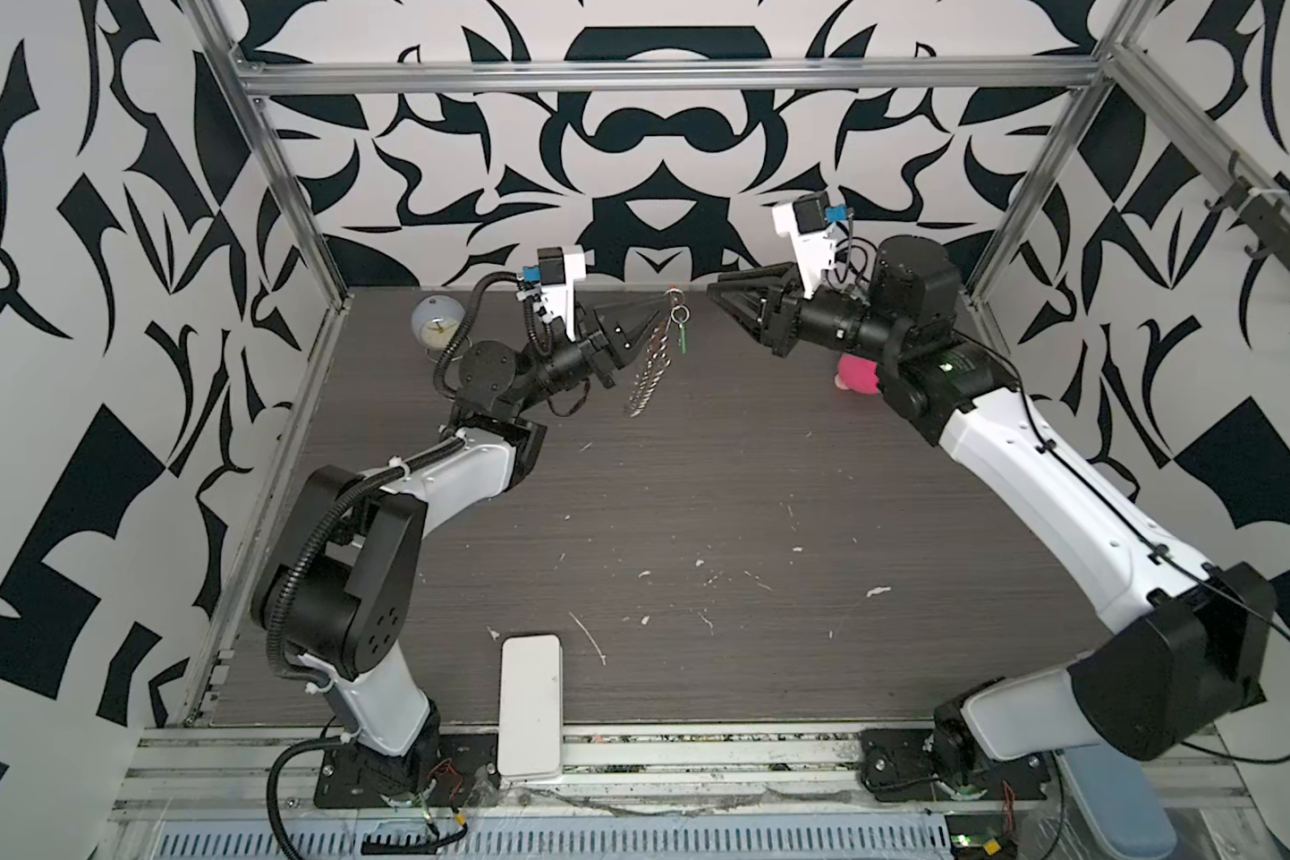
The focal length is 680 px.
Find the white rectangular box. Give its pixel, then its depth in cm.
(530, 664), 78.2 cm
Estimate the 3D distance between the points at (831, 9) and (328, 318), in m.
0.995
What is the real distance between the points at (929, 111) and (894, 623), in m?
0.740
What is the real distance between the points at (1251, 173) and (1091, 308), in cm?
29.7
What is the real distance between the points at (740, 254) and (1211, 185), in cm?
65.6
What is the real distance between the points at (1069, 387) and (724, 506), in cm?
57.0
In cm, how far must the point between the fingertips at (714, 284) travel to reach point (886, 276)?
18.7
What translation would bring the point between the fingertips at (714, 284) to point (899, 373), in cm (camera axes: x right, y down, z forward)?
14.2, 9.1, -13.0
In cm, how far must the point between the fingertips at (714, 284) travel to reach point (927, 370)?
23.3
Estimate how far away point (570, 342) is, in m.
0.703
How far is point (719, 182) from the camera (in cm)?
112.2
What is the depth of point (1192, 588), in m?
0.434
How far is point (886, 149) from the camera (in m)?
1.080
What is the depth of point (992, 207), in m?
1.164
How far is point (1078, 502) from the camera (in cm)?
47.4
